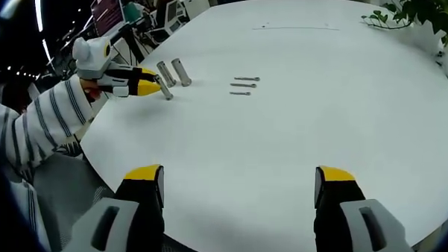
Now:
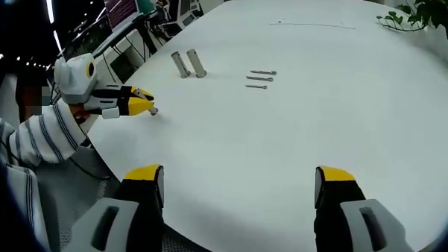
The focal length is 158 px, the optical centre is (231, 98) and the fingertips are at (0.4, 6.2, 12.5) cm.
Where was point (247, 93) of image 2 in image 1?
[232, 99]
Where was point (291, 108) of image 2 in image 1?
[276, 112]
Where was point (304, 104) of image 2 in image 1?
[288, 108]
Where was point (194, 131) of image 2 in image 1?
[183, 138]
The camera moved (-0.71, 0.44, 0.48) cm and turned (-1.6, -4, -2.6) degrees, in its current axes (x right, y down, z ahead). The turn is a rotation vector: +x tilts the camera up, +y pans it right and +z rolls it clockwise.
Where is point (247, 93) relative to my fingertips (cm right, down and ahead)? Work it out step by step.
Match in image 1: (232, 99)
Lens distortion: small
Corrected for the turn = (232, 99) rotated by (1.6, 4, 2.6) degrees = (243, 95)
Disparity in x = 243 - 247 = -4 px, too small to triangulate
Depth by eye ≈ 27.2 cm
Right of the camera = (x - centre x) * depth / focal length = (247 - 231) * 27.2 / 158 = 2.8 cm
Down from the camera = (y - centre y) * depth / focal length = (93 - 98) * 27.2 / 158 = -0.9 cm
Offset = (right, down, depth) - fingertips = (2.8, -0.9, 27.2) - (0.4, 6.2, 12.5) = (2.4, -7.1, 14.7) cm
If I closed now, would that point be between the fingertips? no
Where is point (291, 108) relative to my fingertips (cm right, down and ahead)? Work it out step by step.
Match in image 1: (276, 112)
Lens distortion: small
Corrected for the turn = (276, 112) rotated by (1.6, 4, 2.6) degrees = (287, 110)
Disparity in x = 287 - 291 = -4 px, too small to triangulate
Depth by eye ≈ 22.4 cm
Right of the camera ≈ 9.0 cm
Down from the camera ≈ 1.4 cm
Offset = (right, down, depth) - fingertips = (9.0, 1.4, 22.4) - (0.4, 6.2, 12.5) = (8.6, -4.8, 9.9) cm
If I closed now, would that point be between the fingertips? no
